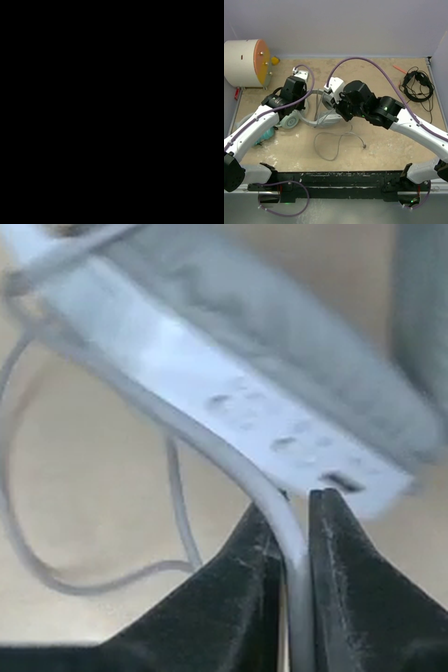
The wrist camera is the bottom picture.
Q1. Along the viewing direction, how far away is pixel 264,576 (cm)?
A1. 9.9 cm.

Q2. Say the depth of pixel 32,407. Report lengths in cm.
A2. The camera is 40.8 cm from pixel 32,407.

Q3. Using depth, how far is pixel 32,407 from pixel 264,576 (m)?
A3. Around 0.326 m, point to point.

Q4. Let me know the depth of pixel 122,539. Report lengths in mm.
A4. About 409 mm from the camera.

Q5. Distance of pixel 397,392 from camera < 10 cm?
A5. No.

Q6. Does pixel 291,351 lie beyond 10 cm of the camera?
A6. Yes.

